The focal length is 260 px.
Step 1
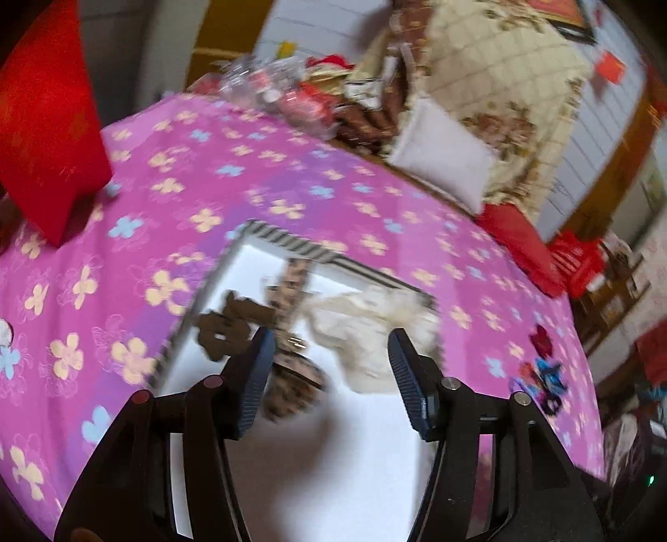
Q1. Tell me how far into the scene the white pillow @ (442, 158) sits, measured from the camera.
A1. 0.769 m.

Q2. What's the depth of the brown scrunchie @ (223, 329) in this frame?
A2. 0.177 m.

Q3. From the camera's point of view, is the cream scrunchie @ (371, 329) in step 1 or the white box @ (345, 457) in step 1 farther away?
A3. The cream scrunchie.

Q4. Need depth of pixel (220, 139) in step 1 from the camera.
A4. 0.413 m.

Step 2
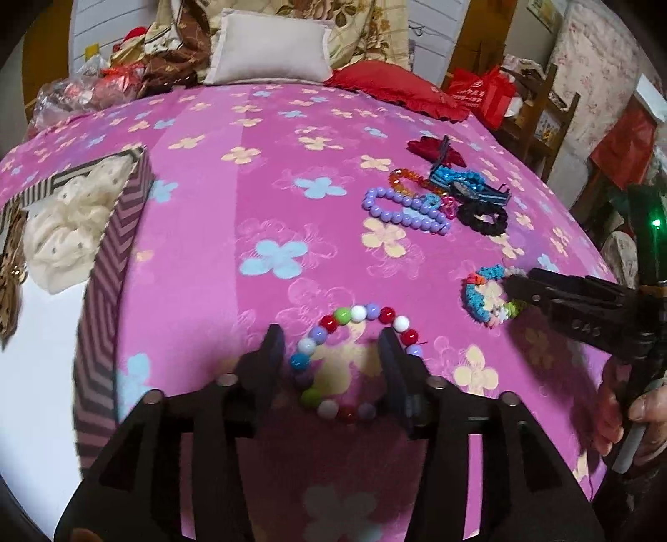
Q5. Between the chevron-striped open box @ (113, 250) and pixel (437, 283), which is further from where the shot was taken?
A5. Pixel (437, 283).

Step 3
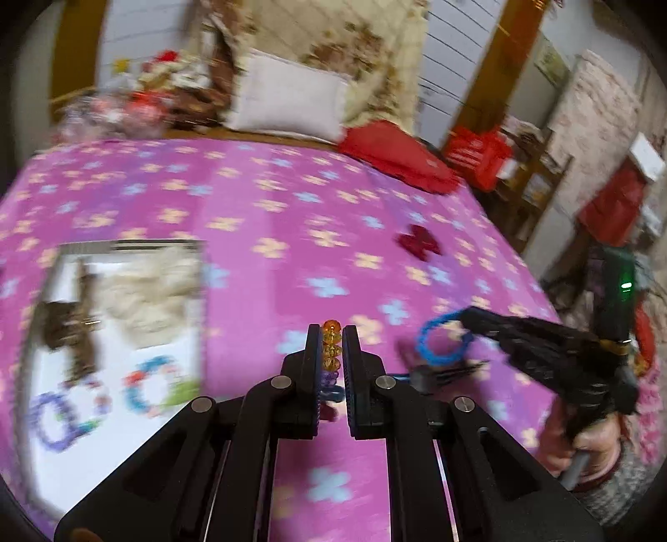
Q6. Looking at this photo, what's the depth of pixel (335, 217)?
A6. 0.449 m.

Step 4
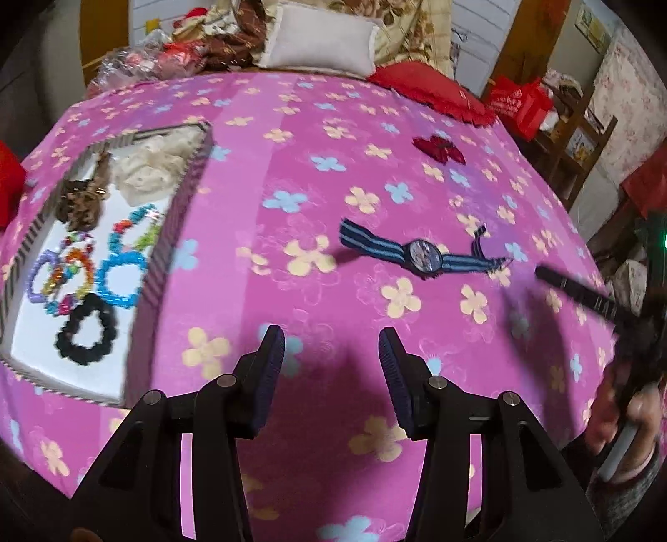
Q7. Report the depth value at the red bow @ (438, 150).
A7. 0.367 m.

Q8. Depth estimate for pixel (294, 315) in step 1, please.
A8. 0.215 m.

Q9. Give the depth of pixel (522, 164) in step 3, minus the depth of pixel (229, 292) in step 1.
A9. 0.752 m.

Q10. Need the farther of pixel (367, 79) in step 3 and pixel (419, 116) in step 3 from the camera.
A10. Pixel (419, 116) in step 3.

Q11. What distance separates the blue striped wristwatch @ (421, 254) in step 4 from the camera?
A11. 0.234 m.

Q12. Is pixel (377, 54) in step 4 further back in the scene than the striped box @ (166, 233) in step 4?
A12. Yes.

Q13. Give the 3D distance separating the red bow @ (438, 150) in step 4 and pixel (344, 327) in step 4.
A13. 0.345 m.

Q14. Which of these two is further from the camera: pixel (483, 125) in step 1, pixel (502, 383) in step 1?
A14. Pixel (483, 125) in step 1.

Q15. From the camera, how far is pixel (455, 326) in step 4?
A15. 0.210 m.

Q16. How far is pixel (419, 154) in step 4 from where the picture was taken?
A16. 0.368 m.

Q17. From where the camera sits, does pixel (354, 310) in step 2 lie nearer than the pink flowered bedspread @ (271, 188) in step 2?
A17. Yes.

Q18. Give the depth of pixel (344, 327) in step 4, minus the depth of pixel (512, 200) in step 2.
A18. -0.120 m.

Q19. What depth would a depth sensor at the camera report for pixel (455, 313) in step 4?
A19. 0.218 m.

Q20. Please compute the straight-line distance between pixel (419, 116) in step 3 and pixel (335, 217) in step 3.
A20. 1.032 m.

